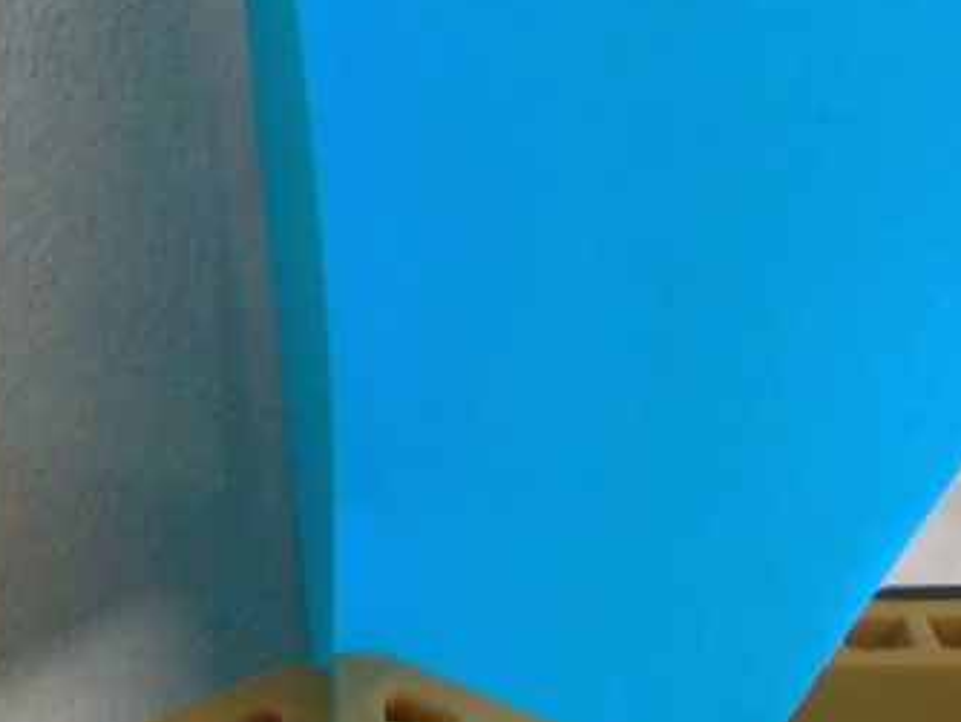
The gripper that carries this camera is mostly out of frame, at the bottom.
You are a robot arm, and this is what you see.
Question: How far is the teal paper located at (709, 142) laterally from where the fingertips are? Round it.
Answer: 4 centimeters right

Question: Tell me the distance from the camera to the teal paper located at (709, 142). Round it.
Answer: 11 centimeters

